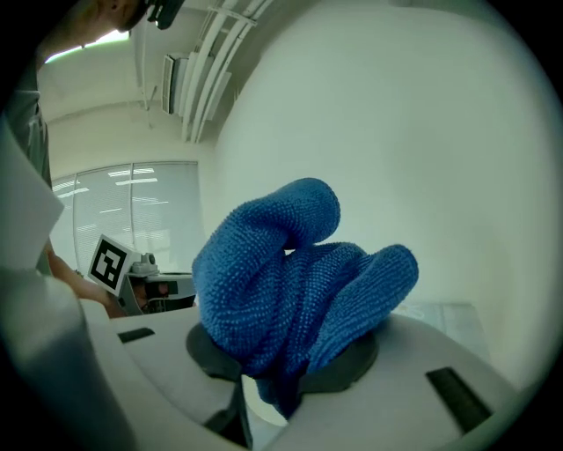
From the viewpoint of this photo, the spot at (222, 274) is 0.050 m away.
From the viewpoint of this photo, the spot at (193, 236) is 1.832 m away.
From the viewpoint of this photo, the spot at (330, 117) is 0.469 m away.
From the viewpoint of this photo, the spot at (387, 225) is 0.386 m away.
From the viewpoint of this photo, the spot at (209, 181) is 1.990 m away.
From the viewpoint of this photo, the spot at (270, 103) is 0.743 m away.
